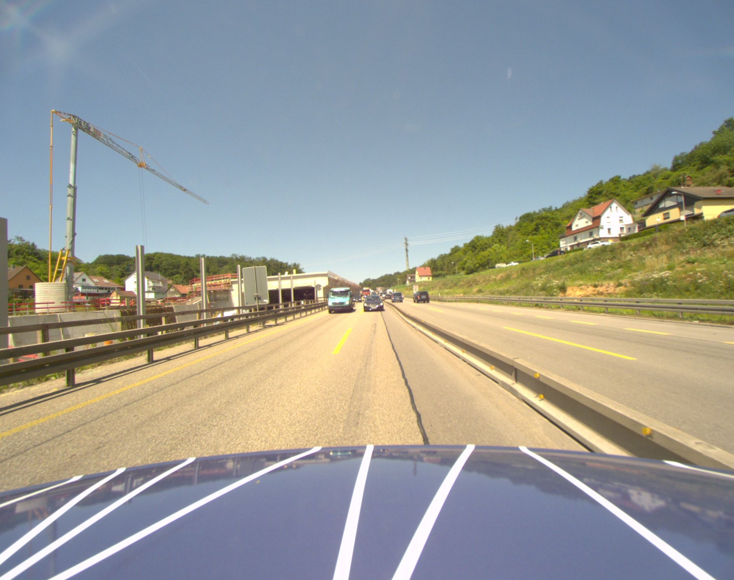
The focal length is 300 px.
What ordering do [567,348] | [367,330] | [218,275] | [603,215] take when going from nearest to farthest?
1. [567,348]
2. [367,330]
3. [218,275]
4. [603,215]

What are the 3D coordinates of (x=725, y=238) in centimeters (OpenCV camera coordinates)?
(3275, -461, 2683)

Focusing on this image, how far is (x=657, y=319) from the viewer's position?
44.6 feet

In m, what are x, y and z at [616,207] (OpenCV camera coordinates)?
(59.02, -19.50, 70.19)

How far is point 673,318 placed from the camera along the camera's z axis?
12.6 m

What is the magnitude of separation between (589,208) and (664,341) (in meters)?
83.4

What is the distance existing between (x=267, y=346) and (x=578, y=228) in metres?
89.0

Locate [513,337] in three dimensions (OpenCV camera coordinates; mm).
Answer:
(5103, 1660, 10261)

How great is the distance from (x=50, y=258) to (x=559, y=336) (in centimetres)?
5678

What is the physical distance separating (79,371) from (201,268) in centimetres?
1413

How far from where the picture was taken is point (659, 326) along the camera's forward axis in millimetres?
11740

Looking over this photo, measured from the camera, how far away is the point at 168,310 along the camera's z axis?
46.9 m

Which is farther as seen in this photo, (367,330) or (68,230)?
(68,230)

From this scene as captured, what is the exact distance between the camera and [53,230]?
40328mm

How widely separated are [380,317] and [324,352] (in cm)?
1149

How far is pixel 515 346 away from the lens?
862 cm

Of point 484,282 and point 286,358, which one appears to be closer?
point 286,358

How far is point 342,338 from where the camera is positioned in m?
11.1

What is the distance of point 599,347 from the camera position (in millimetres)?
8204

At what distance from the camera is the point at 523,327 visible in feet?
41.5

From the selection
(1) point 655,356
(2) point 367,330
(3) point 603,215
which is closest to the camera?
(1) point 655,356

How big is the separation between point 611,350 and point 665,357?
104 cm

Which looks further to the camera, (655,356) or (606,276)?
(606,276)
